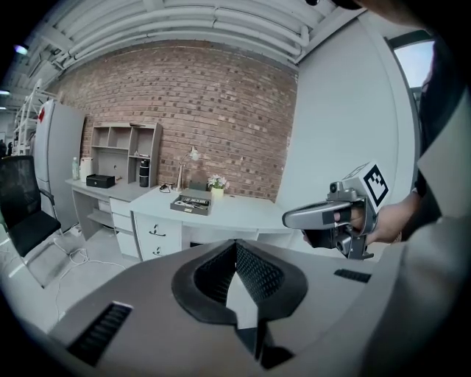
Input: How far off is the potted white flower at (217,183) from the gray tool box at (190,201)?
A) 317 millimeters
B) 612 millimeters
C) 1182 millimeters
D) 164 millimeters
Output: A) 317 millimeters
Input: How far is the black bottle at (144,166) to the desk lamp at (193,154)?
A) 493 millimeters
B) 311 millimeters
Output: A) 493 millimeters
